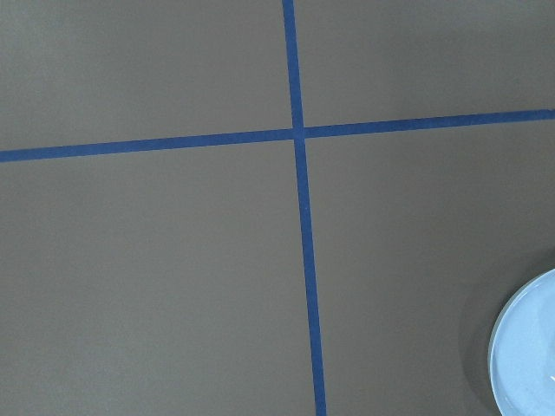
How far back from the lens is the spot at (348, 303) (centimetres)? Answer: 37.3 cm.
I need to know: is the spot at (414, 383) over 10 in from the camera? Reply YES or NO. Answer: YES.
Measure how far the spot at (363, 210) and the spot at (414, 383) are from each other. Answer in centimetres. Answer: 17.0 cm.
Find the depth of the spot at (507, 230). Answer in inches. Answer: 14.7 in.
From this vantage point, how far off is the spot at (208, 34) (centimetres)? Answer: 35.9 cm.
